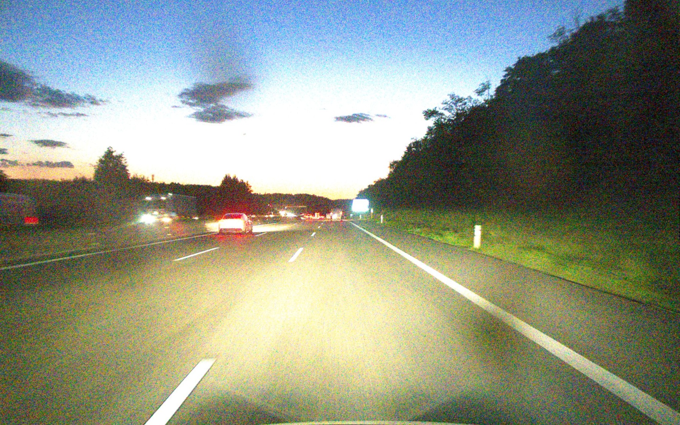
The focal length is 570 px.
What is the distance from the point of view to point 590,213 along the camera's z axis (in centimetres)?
2449

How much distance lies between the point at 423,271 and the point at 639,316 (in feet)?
22.0

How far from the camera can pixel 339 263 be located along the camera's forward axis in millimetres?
16993

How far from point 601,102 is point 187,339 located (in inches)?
1916

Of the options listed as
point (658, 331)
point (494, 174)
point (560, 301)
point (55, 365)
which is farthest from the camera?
point (494, 174)

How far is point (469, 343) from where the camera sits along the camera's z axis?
6816mm

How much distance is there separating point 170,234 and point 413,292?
25.2 metres

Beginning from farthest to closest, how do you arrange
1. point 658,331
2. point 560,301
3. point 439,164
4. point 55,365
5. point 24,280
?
point 439,164, point 24,280, point 560,301, point 658,331, point 55,365

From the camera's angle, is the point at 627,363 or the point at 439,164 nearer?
the point at 627,363

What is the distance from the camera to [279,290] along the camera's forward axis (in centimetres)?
1093

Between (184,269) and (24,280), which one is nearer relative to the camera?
(24,280)

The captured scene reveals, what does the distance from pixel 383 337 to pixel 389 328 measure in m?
0.61

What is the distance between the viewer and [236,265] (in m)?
16.1

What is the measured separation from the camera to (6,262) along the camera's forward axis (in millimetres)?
16382

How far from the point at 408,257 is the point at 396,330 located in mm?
11698

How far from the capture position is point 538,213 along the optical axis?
3081cm

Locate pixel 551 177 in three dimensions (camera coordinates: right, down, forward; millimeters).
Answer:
(11627, -1680, 32281)

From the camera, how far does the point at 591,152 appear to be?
1395 inches

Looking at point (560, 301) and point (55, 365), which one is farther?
point (560, 301)

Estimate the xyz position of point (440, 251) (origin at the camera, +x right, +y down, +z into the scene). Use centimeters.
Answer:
(365, 159, 2211)

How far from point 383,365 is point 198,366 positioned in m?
1.85

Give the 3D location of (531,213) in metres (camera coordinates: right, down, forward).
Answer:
(10.26, 0.21, 31.52)

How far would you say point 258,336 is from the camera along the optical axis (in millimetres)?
7102
